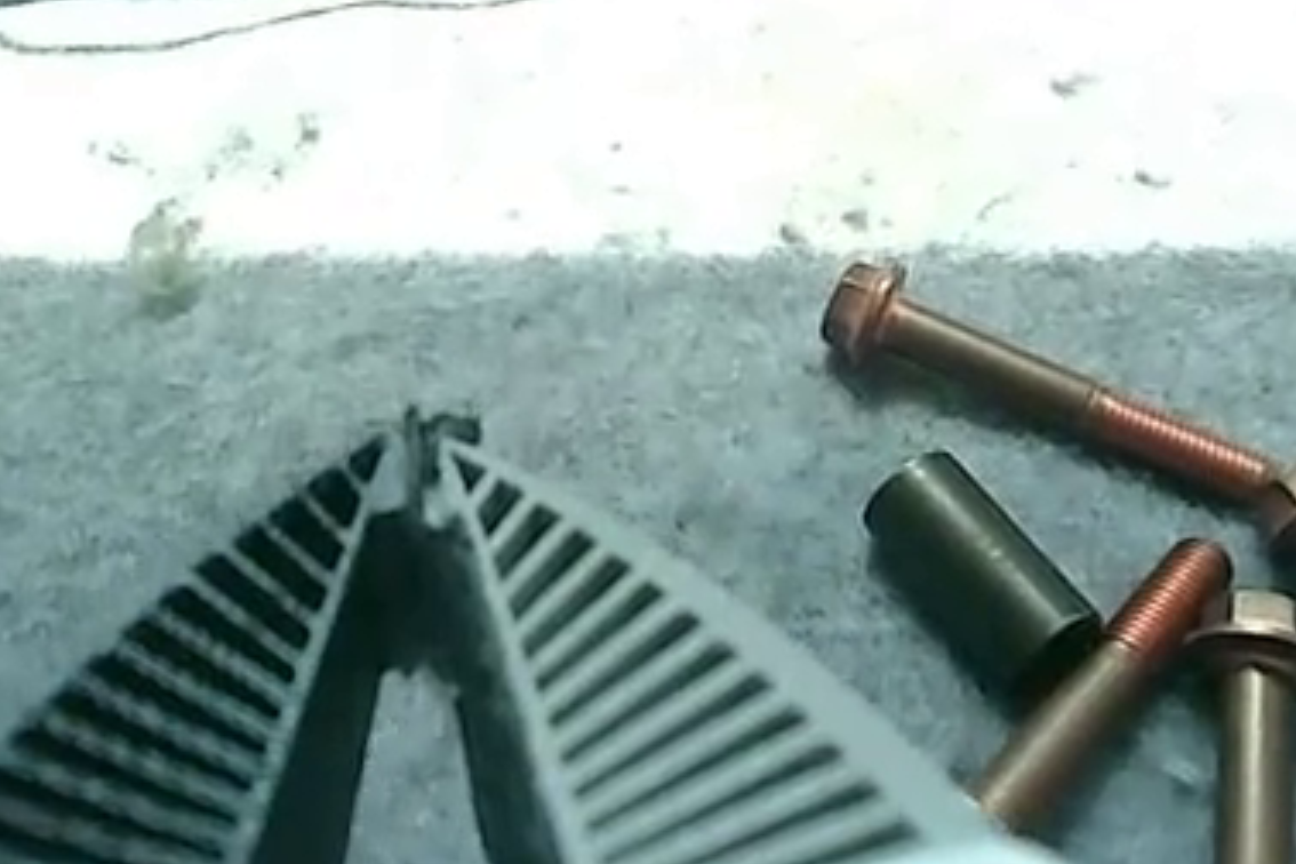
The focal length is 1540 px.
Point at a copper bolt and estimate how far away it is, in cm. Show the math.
Pixel: (869, 320)
Edge pixels: (836, 294), (1227, 499)
Apparent size = sqrt((1227 - 836)**2 + (499 - 294)**2) = 441 px
Real size ~ 7.0 cm
Depth = focal length * real size / apparent size = 1540 * 7.0 / 441 = 24.4 cm
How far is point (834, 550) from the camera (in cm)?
25.0
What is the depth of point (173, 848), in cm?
8.2
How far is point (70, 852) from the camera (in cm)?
8.1
